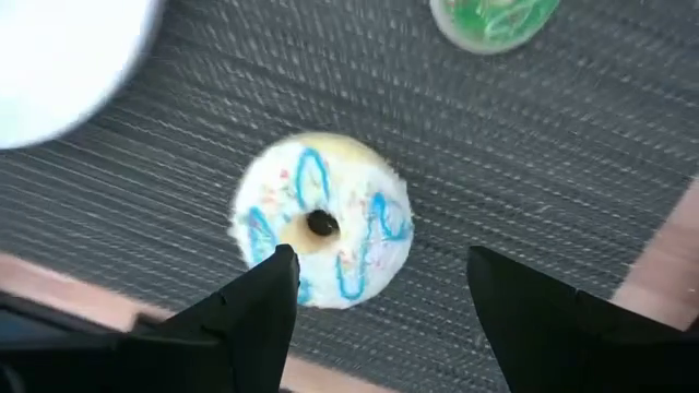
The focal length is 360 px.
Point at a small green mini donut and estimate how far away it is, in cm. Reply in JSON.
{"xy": [494, 21], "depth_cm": 13.7}
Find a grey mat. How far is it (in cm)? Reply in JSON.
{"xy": [568, 197], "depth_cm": 16.9}
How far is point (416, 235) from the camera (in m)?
0.18
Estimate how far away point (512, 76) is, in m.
0.16
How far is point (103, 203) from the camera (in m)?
0.19
